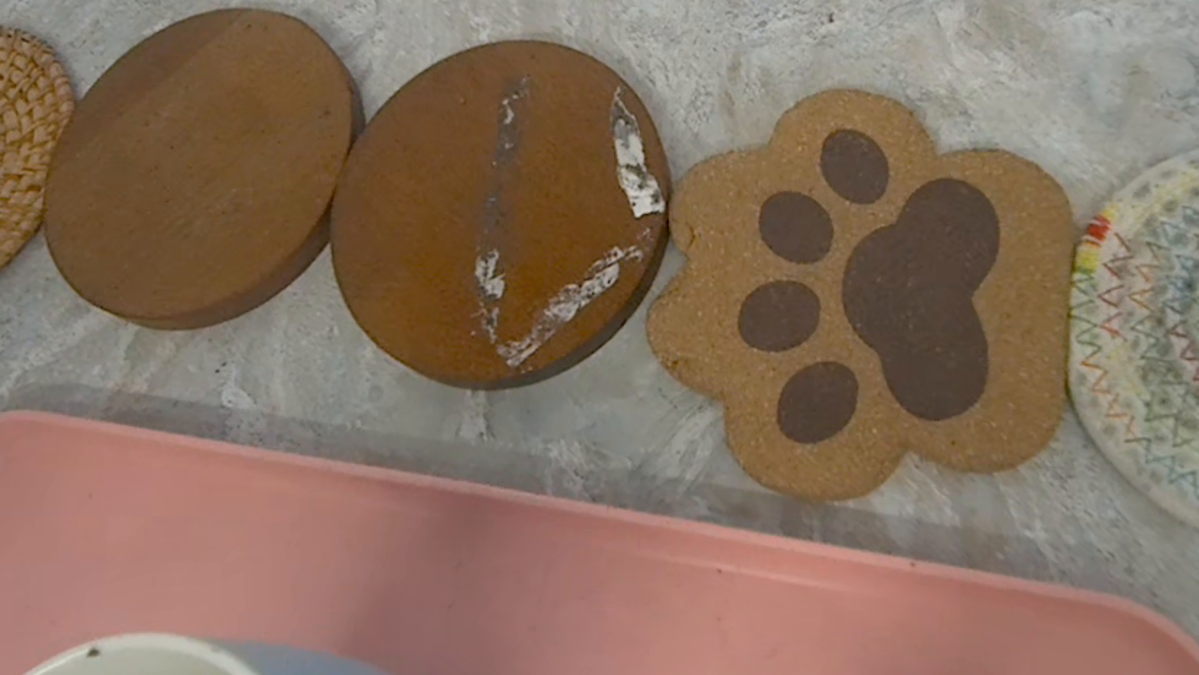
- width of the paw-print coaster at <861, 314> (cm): 12
